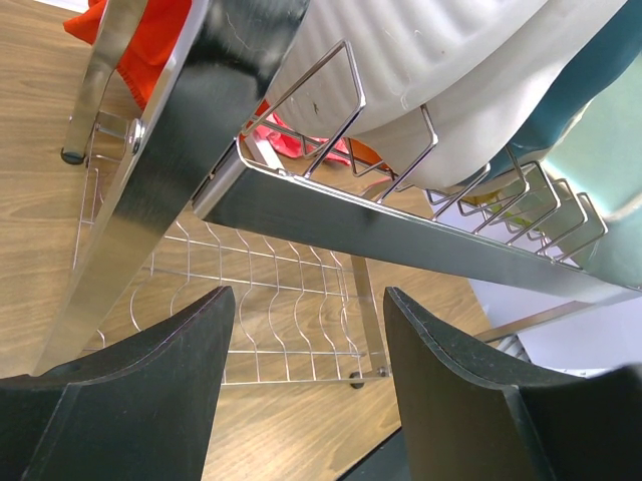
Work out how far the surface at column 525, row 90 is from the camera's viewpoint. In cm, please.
11.4
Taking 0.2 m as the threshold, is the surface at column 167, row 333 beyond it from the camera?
No.
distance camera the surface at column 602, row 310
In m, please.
0.768
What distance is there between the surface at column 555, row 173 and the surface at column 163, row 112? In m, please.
0.217
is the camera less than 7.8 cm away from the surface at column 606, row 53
No.
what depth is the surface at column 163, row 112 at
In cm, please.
8.7
